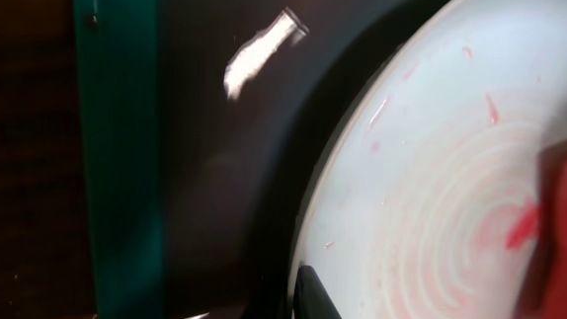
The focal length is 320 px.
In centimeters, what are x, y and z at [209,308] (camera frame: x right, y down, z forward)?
(-2.1, 4.2, 8.9)

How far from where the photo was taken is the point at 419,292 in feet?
0.345

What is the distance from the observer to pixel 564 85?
10.7 cm

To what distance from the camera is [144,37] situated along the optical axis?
68 millimetres

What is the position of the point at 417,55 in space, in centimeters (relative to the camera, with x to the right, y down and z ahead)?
(3.7, -2.8, 8.8)

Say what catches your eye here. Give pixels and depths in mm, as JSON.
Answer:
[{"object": "plate", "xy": [446, 157], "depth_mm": 99}]

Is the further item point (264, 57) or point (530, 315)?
point (530, 315)

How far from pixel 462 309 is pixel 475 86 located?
79mm

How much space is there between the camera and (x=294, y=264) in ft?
0.297

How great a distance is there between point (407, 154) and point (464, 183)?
0.025 metres

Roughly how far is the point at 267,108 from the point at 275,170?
0.017m

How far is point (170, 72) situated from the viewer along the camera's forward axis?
7.4 cm

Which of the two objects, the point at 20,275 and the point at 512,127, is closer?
the point at 20,275

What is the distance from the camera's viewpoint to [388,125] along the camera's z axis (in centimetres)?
9.2

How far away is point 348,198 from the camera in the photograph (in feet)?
0.304

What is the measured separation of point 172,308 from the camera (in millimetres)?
85

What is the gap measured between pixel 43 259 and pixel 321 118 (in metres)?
0.077

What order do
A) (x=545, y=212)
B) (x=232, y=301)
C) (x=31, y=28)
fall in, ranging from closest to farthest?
1. (x=31, y=28)
2. (x=232, y=301)
3. (x=545, y=212)
